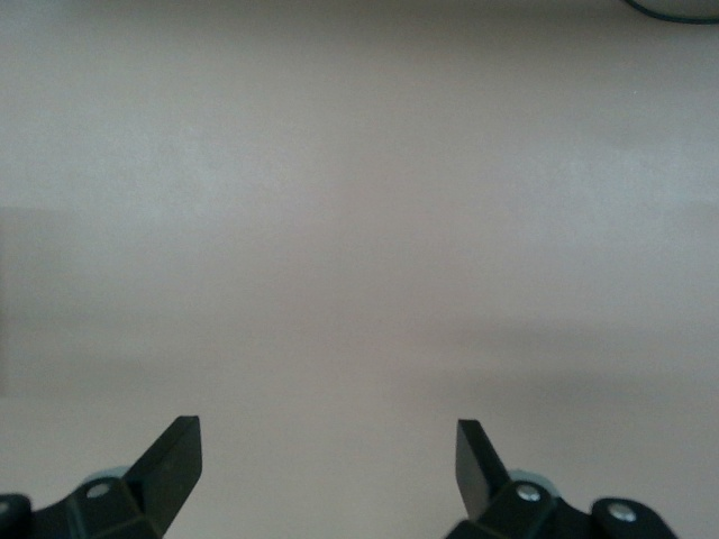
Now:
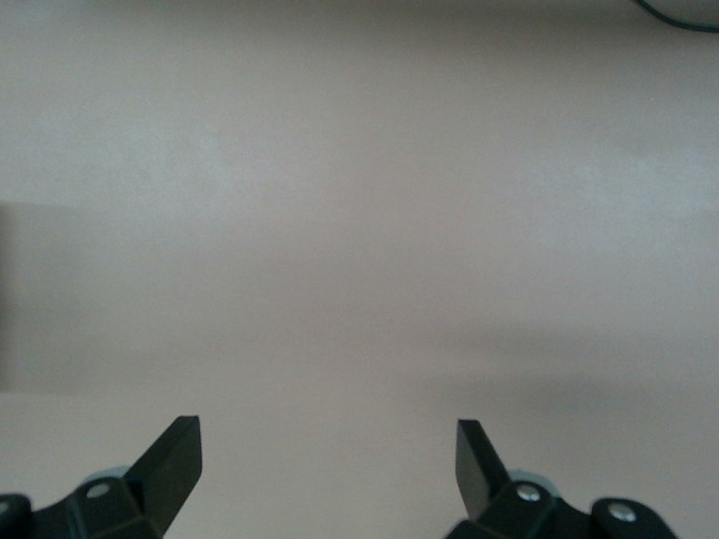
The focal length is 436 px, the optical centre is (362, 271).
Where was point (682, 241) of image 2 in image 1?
[669, 234]
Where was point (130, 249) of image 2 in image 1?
[117, 255]
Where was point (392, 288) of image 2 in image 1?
[380, 287]
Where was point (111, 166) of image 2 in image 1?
[96, 172]
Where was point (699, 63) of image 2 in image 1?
[681, 55]
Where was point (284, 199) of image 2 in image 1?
[269, 201]
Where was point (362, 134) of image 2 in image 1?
[345, 134]
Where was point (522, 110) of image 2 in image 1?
[506, 106]
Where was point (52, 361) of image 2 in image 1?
[42, 368]
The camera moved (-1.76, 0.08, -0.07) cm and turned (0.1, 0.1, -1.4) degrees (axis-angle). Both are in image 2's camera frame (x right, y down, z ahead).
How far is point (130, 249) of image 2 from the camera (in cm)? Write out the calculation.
In image 1: (117, 255)
Lens distortion: small
With the camera's turn undone = (117, 255) rotated by (-0.1, -0.1, 1.4) degrees = (116, 250)
Disparity in x = 116 - 130 = -14 px
Pixels from centre = 116 - 362 = -246 px
Depth = (focal length * move right - pixels from centre * move ahead) / disparity = (436 * (-1.76) - (-246) * (-0.07)) / (-14) = (-767.36 - 17.22) / (-14) = -784.58 / (-14) = 56.0 cm
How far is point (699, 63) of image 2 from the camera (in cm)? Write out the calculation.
In image 1: (681, 55)
Lens distortion: small
With the camera's turn undone = (681, 55) rotated by (-0.1, -0.1, 1.4) degrees = (685, 64)
Disparity in x = 685 - 699 = -14 px
Pixels from centre = 685 - 362 = 323 px
Depth = (focal length * move right - pixels from centre * move ahead) / disparity = (436 * (-1.76) - 323 * (-0.07)) / (-14) = (-767.36 - (-22.61)) / (-14) = -744.75 / (-14) = 53.2 cm
